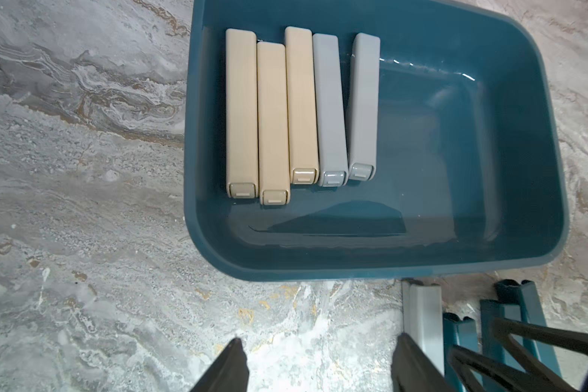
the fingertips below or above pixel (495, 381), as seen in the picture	above
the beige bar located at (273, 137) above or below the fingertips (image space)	above
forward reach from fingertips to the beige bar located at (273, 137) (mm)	159
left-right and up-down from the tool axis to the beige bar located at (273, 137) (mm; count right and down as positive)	-43, -35
